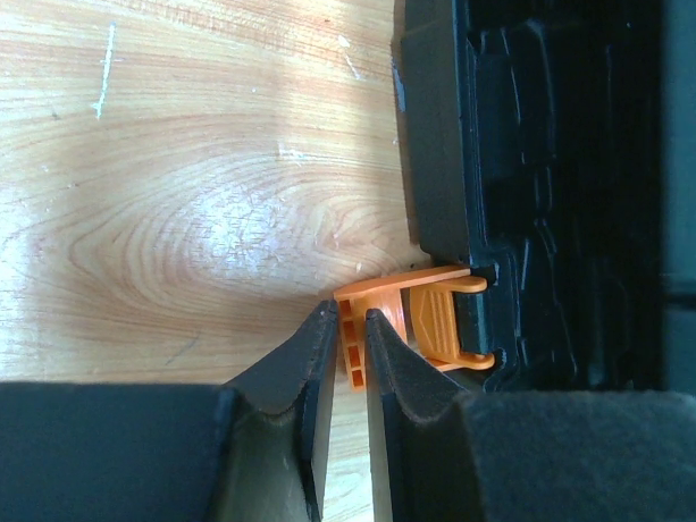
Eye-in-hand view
Question: Need to know the nearer one: point (295, 418) or point (664, 403).
Answer: point (664, 403)

Question: How do point (340, 175) and point (111, 93) compare, which is closer to the camera?
Answer: point (111, 93)

Question: Point (158, 133) — depth?
Answer: 0.116 meters

